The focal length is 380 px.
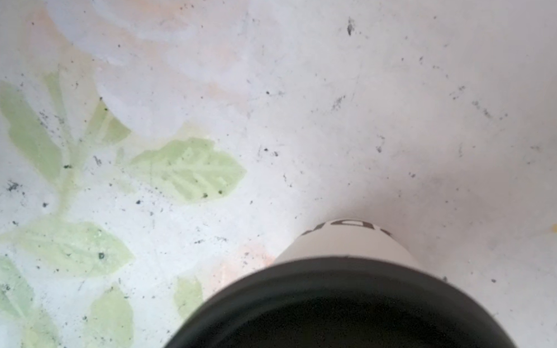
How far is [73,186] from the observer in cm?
20.1

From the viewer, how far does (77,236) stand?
0.20m

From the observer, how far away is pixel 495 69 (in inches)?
6.04

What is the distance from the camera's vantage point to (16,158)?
0.674ft

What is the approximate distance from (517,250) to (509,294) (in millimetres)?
21

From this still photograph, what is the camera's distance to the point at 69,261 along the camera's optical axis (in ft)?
0.68

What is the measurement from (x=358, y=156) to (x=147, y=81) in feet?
0.33

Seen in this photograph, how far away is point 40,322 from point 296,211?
0.483 feet

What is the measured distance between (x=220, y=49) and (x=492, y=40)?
0.392ft

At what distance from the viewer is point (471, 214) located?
0.16 meters

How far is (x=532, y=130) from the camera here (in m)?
0.15

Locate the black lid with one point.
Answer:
(332, 330)

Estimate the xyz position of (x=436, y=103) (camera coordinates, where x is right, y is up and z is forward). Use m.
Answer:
(0.071, 0.029, 0.160)

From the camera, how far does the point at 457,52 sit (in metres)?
0.16

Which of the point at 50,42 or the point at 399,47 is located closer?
the point at 399,47

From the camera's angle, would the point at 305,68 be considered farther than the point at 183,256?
No

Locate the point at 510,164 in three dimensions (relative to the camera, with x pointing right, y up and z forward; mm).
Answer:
(106, 4, 156)
